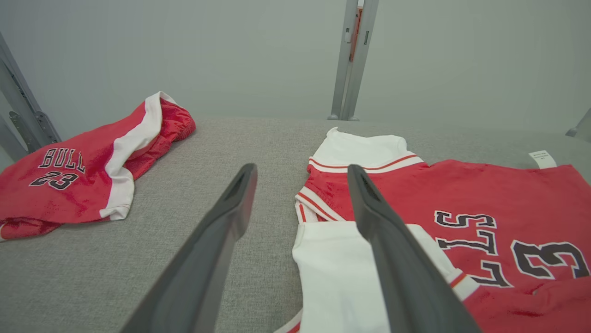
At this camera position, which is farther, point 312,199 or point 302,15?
point 302,15

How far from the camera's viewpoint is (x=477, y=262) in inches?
7.99

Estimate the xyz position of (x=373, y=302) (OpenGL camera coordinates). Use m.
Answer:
(0.060, -0.109, -0.168)

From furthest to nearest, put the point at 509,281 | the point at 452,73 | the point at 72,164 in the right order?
the point at 452,73 > the point at 72,164 > the point at 509,281

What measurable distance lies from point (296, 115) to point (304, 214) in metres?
0.586

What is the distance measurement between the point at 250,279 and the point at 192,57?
0.674 metres

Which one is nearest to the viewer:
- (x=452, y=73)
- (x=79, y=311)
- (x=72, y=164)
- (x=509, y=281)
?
(x=79, y=311)

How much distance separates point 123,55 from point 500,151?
947 millimetres

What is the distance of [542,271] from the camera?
198mm

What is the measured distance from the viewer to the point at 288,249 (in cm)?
21.2

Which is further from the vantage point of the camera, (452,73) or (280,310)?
(452,73)

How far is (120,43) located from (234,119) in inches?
19.42

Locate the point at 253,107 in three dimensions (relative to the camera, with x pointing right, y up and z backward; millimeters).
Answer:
(-139, 176, -759)

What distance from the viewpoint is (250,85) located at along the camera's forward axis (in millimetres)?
716

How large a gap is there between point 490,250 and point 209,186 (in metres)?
0.305

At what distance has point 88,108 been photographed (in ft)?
2.400

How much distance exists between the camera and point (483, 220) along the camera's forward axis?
24.0 cm

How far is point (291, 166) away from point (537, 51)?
3.000ft

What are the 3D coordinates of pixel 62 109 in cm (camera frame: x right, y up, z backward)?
(-78.4, 16.9, -72.7)

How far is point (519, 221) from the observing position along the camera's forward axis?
24.3 cm

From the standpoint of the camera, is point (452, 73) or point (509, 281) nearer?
point (509, 281)

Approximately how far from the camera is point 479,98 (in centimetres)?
75.0

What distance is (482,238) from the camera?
0.719 ft
